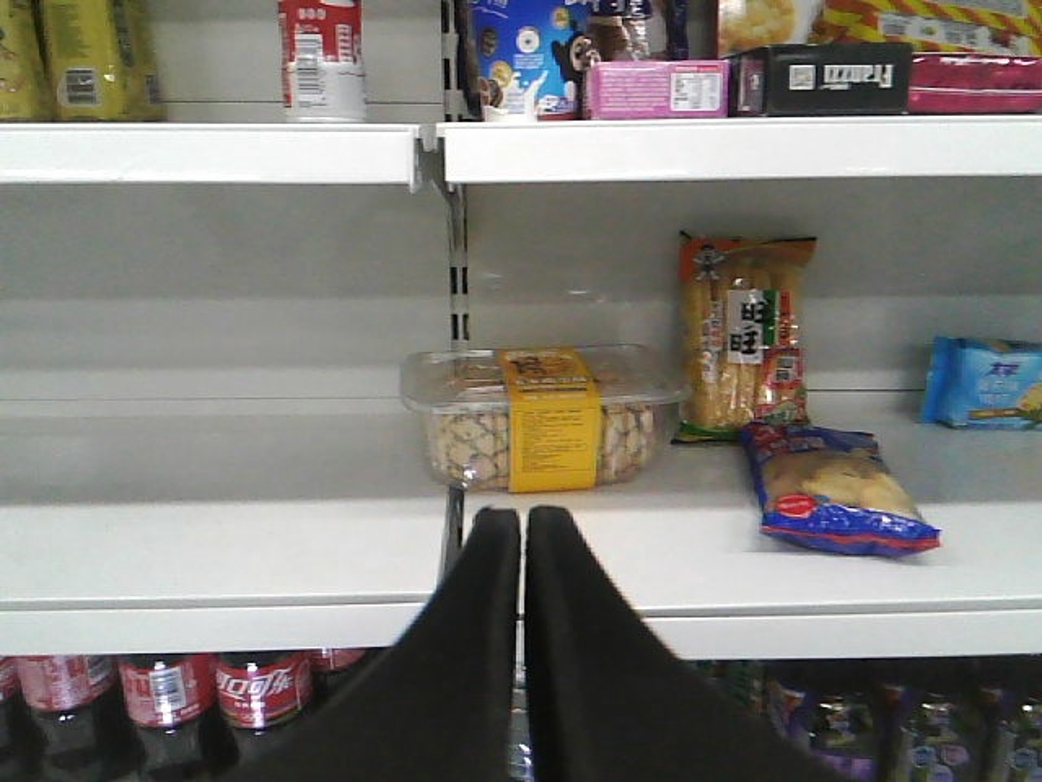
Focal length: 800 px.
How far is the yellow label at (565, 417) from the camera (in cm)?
62.2
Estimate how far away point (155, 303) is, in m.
0.811
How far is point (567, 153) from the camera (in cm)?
42.4
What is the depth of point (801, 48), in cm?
45.0
